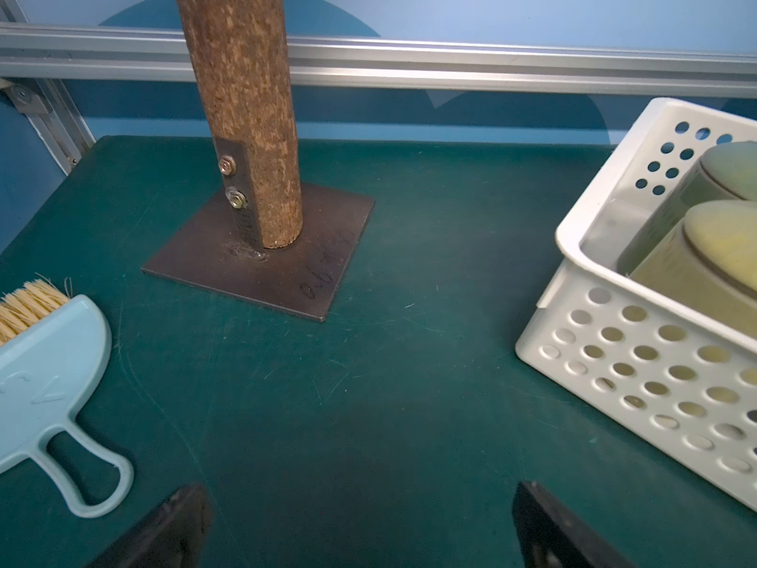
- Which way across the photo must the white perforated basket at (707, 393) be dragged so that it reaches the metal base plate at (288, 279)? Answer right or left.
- left
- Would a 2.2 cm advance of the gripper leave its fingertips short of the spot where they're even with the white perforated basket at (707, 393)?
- yes
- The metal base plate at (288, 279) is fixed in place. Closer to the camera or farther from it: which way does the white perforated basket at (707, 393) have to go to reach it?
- farther
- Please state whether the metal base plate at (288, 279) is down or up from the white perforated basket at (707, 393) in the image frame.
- up
